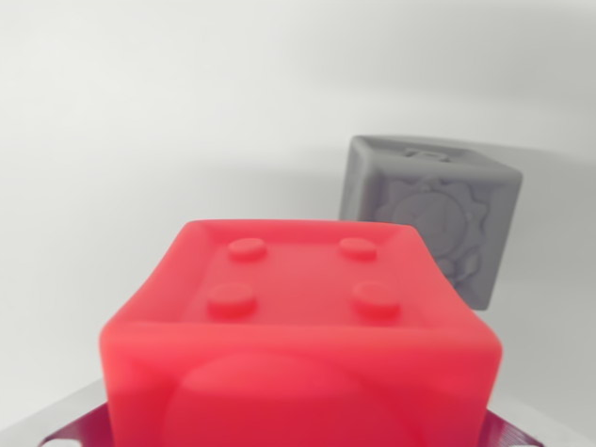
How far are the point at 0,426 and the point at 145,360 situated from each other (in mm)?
249

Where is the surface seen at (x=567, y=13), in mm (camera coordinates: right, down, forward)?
(111, -87, 196)

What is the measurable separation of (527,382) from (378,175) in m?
0.158

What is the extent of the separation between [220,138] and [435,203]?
9.9 centimetres

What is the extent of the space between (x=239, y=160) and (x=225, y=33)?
53 millimetres

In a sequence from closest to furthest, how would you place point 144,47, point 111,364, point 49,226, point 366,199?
point 111,364
point 366,199
point 144,47
point 49,226

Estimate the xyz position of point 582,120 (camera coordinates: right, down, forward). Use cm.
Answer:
(12.4, -4.5, 20.8)

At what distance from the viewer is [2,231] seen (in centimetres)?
22.5

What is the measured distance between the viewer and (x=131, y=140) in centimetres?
21.3

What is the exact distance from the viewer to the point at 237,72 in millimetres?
204

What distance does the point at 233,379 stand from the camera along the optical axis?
6.8 centimetres

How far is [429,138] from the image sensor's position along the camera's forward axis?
0.693 ft

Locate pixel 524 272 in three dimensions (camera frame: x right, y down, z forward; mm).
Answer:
(109, 23, 228)

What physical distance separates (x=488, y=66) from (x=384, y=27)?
0.047m

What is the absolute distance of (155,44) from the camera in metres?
0.201

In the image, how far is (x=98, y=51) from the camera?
20.2 centimetres

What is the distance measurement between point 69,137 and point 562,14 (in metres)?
0.216

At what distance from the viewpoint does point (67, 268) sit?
0.230 m

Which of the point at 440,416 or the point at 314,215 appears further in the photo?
the point at 314,215

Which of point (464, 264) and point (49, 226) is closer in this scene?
point (464, 264)

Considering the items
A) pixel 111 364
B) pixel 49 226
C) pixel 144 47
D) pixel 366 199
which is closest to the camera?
pixel 111 364

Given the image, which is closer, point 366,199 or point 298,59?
point 366,199

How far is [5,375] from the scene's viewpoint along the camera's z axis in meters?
0.247
